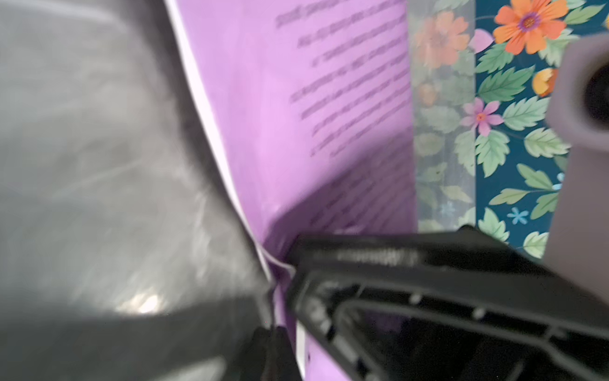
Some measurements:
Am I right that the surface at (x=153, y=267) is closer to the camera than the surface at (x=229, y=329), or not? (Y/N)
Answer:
Y.
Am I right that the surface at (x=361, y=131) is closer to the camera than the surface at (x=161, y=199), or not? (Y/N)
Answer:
N.
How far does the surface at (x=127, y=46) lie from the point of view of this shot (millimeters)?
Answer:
About 56 mm.
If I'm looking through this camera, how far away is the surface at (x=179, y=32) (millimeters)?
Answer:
About 58 mm.
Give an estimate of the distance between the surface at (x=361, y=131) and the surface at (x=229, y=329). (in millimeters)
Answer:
About 74 mm.
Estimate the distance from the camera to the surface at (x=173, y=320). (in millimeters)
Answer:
About 75 mm.
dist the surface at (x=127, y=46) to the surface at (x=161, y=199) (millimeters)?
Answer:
About 31 mm.
